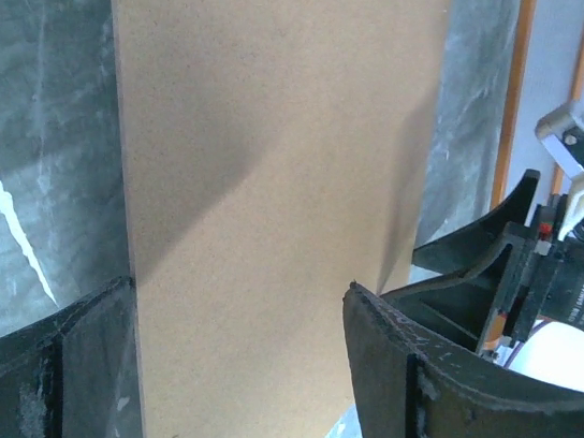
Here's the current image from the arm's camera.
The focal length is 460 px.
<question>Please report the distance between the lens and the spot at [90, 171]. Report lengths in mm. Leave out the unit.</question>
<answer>196</answer>
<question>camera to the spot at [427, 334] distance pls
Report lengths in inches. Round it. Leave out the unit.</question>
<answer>4</answer>
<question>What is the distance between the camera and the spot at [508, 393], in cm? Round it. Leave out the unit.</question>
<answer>6</answer>
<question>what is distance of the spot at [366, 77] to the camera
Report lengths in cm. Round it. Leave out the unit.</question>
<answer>29</answer>
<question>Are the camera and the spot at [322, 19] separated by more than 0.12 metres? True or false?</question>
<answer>True.</answer>
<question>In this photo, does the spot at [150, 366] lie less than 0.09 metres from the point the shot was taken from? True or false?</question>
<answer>False.</answer>
